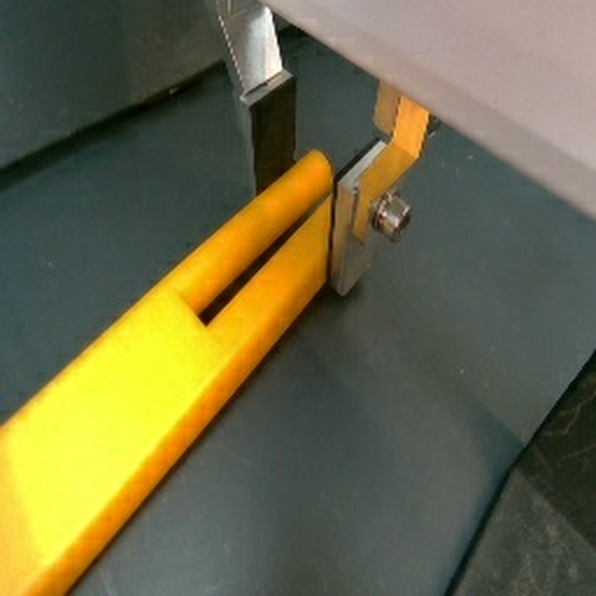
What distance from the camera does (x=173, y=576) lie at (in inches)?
3.86

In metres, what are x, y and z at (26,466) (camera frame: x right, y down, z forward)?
(-0.073, 0.035, 0.100)

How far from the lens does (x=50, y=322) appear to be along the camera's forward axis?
13.4 cm

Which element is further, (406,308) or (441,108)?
(406,308)

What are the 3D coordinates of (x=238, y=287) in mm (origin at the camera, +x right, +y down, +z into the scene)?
(-21, -3, 149)

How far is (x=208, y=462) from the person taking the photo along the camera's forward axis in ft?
0.37

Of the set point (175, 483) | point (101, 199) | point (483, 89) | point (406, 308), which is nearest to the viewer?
point (483, 89)

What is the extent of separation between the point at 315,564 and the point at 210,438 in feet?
0.14

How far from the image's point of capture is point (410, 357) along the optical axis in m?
0.13

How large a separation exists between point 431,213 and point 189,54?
14.7 cm

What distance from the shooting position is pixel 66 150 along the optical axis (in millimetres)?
179

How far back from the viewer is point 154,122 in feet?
0.64

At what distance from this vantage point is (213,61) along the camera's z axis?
0.21 metres

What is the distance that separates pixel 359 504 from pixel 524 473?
4.9 centimetres

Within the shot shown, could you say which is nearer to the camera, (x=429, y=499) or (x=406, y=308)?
(x=429, y=499)

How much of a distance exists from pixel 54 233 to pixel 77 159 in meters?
0.04

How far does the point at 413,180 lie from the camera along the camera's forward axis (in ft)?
0.59

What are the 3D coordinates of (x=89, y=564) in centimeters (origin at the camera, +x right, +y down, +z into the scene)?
(-5.5, 5.5, 9.8)

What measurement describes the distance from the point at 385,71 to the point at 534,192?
14.8cm

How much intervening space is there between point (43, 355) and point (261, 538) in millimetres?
91

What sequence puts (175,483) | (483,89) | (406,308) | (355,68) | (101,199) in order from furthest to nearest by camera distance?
(355,68)
(101,199)
(406,308)
(175,483)
(483,89)

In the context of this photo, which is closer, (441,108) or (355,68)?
(441,108)

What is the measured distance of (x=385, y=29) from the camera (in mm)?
71
